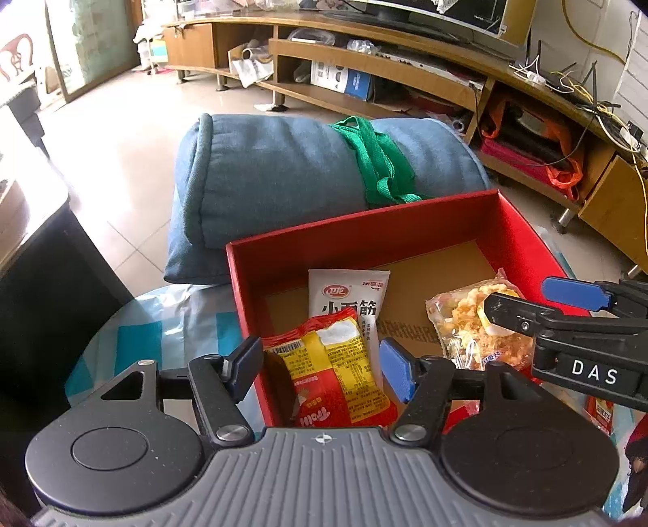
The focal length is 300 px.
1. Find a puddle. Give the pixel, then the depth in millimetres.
Puddle not found
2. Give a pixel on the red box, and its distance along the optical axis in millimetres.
x=365, y=231, 261 millimetres
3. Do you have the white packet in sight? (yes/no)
Yes
